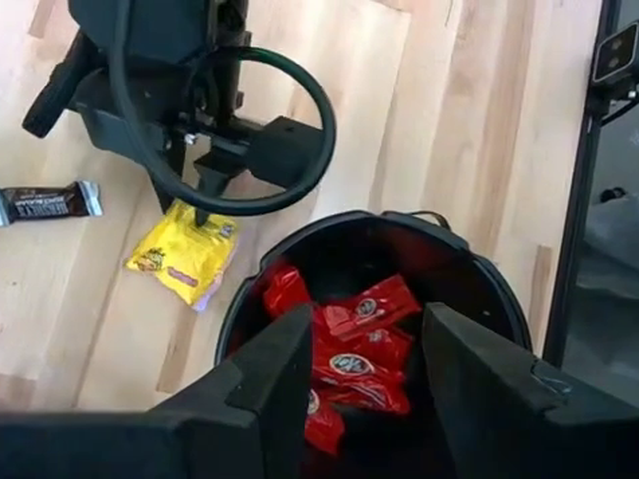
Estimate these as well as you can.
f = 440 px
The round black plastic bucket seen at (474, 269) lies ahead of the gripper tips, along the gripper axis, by 0.143 m.
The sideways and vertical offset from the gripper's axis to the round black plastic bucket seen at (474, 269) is 0.076 m to the right and 0.046 m down.
